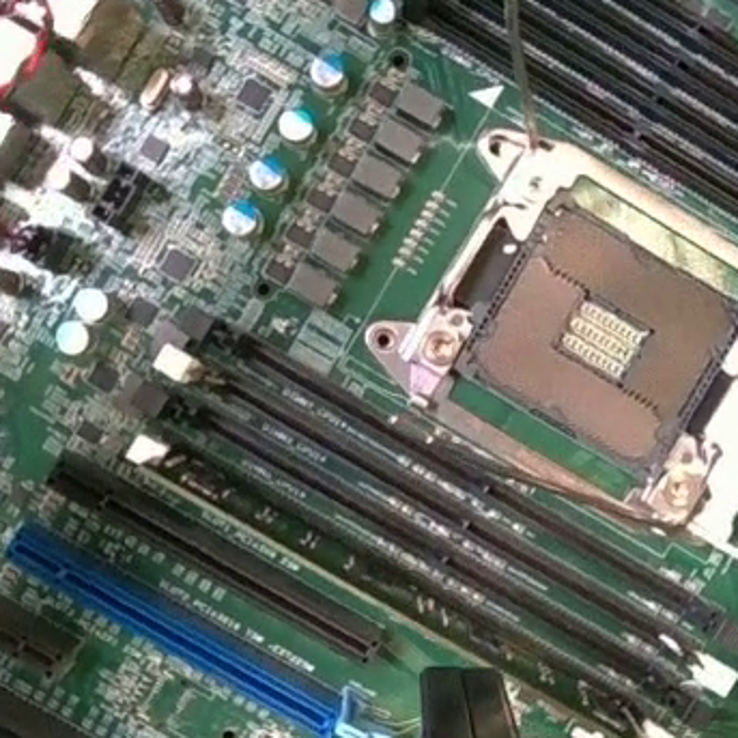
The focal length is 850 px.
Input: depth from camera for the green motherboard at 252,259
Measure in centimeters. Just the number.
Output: 21.2
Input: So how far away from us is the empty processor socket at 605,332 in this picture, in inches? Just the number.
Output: 8.5
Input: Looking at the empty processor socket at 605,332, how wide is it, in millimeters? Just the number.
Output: 57
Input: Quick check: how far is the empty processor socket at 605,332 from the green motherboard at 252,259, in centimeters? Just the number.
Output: 9.1
